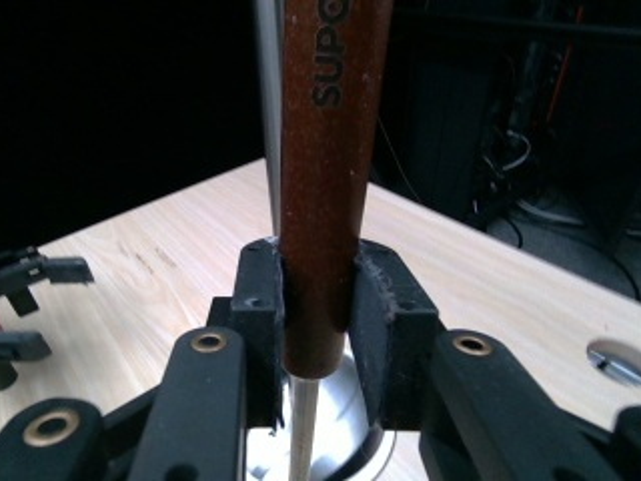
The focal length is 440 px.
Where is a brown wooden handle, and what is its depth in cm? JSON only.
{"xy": [335, 29], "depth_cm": 6.8}
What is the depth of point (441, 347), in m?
0.068
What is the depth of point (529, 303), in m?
0.432
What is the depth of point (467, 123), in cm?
137.0
